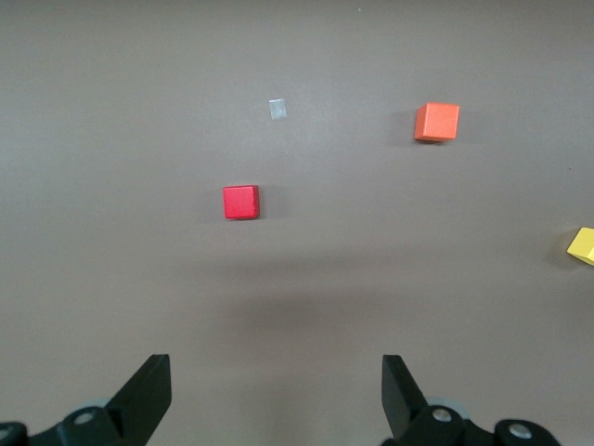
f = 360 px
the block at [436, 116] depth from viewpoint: 20.9 inches
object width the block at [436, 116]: 2.4 inches
